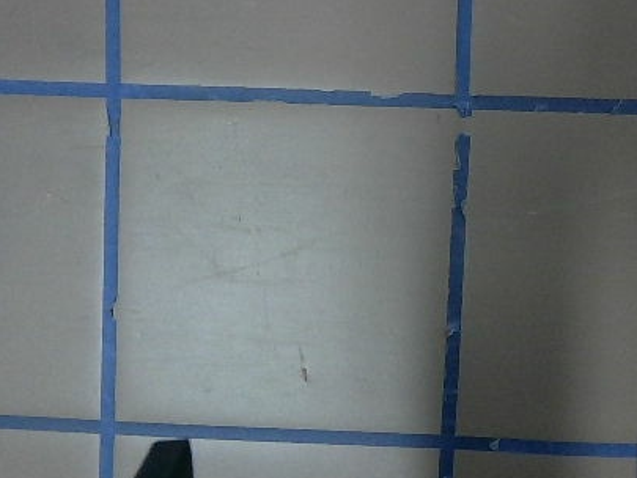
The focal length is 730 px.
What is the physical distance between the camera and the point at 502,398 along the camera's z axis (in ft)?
1.690

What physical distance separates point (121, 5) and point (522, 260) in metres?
0.325

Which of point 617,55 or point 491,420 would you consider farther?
point 491,420

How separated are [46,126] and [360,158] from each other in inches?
8.57

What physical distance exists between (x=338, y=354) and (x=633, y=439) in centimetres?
21.5

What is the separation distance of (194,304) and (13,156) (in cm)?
16.1

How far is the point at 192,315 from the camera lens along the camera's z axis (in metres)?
0.521

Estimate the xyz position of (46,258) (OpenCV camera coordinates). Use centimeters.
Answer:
(-19.0, 1.3, 52.1)

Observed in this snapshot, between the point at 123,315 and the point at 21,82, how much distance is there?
0.574ft

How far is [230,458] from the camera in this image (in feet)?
1.750

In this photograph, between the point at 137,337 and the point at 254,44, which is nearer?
the point at 254,44

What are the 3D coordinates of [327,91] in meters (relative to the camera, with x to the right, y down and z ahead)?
(0.006, -0.100, 0.493)

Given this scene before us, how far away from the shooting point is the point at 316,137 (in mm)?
498

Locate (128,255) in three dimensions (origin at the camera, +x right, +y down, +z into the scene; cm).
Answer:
(-13.2, 1.1, 51.7)

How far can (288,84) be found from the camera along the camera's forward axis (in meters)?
0.494

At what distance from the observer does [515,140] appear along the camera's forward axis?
1.605ft

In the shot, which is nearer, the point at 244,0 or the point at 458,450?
the point at 244,0

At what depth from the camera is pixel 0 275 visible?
1.722 feet

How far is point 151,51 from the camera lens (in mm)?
496

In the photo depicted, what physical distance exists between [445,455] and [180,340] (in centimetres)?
20.4

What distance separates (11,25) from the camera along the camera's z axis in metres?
0.499
